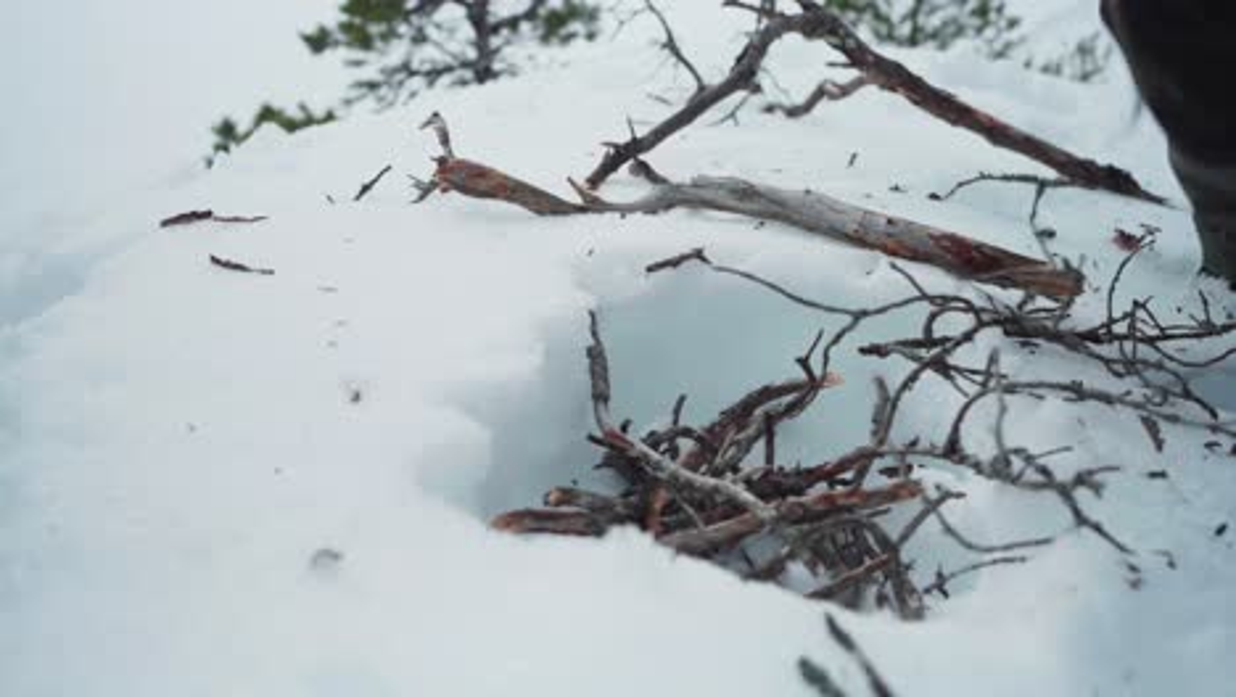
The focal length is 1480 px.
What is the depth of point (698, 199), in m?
1.711
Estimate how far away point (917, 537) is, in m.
1.304
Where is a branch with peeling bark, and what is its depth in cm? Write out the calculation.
Pixel: (775, 209)
Opposite edges: (437, 162), (1081, 278)
Apparent size = √((1081 - 437)² + (278 - 162)²) = 654 px
Real size ≈ 71.3 cm
Distance = focal length × real size / apparent size = 1480 × 71.3 / 654 = 161.4 cm
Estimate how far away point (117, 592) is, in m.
1.143
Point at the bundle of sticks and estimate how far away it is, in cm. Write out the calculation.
Pixel: (740, 495)
Opposite edges: (497, 516), (904, 537)
Apparent size = √((904 - 497)² + (537 - 516)²) = 408 px
Real size ≈ 34.4 cm
Distance = focal length × real size / apparent size = 1480 × 34.4 / 408 = 124.8 cm
